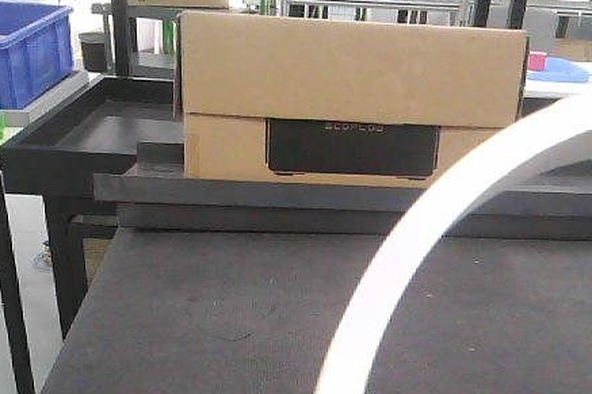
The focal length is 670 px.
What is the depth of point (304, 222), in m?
0.982
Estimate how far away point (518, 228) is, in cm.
100.3
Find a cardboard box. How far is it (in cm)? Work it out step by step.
Pixel: (300, 100)
Endpoints: (183, 94), (517, 112)
Span in pixels = sqrt((517 - 183)^2 + (112 - 94)^2) = 334 px
Actual span: about 46.6 cm
Distance = focal length * actual span / span in pixels = 670 * 46.6 / 334 = 93.5 cm
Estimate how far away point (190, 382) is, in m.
0.670
